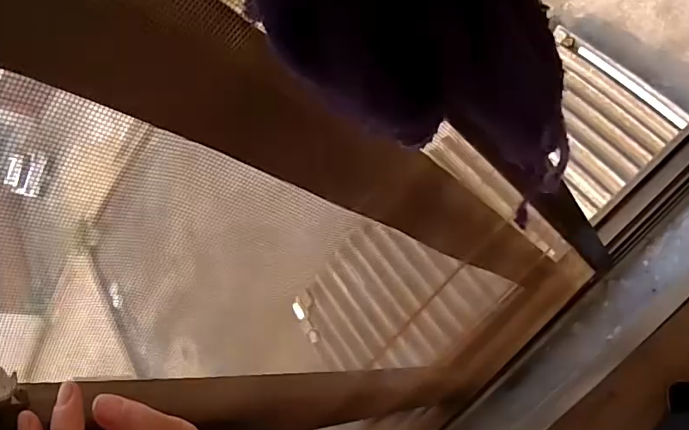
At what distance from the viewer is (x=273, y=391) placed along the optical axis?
36.7cm

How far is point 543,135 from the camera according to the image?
0.145 m

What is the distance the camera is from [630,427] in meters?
1.156

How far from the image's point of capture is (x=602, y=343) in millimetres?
662

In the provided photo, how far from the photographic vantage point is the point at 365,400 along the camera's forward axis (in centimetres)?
43.0

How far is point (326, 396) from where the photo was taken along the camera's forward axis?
1.287ft
